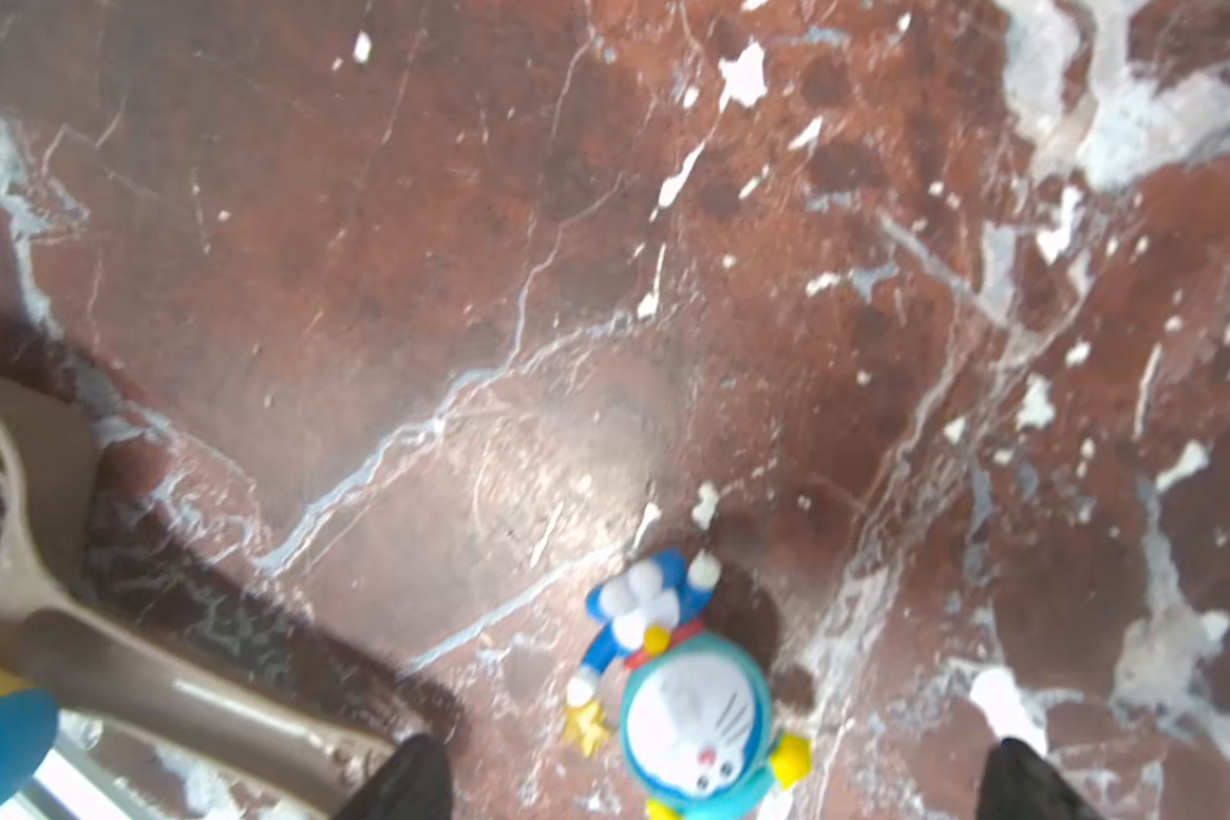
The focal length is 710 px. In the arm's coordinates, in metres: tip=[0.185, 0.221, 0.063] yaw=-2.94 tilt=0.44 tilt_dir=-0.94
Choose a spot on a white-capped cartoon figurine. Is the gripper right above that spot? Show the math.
White-capped cartoon figurine: pixel (699, 728)
Going straight down, the gripper lands at: (749, 599)
Gap right in the image ≈ -0.006 m
Gap up in the image ≈ -0.015 m
Image right, in the arm's axes = (cos(yaw), sin(yaw)) = (cos(-2.94), sin(-2.94)) = (-0.980, -0.200)
Image up, in the arm's axes = (-sin(yaw), cos(yaw)) = (0.200, -0.980)
Move = gap right * image right + gap up * image up = -0.006 * (-0.980, -0.200) + (-0.015) * (0.200, -0.980) = (0.003, 0.016) m
Target = tip + move = (0.185, 0.221) + (0.003, 0.016) = (0.188, 0.237) m
Distance to move = sqrt(0.003^2 + 0.016^2) = 0.016 m
Lined up (within 0.02 m)? 0.016 < 0.02, so yes
